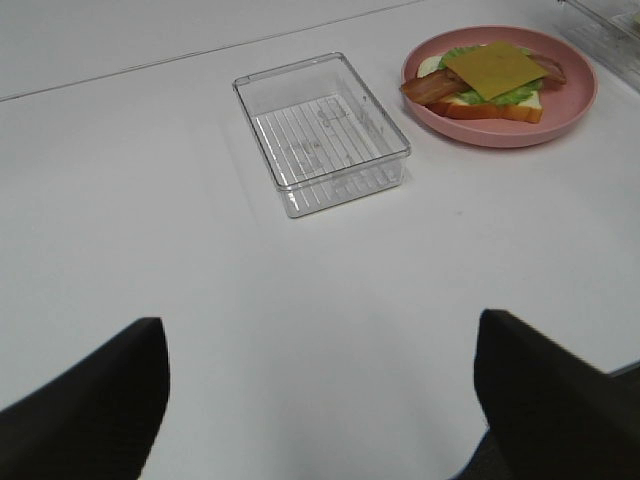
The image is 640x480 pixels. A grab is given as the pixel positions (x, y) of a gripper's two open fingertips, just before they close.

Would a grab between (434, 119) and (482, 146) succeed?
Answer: No

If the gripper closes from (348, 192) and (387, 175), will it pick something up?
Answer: No

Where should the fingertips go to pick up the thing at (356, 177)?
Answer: [[353, 136], [396, 115]]

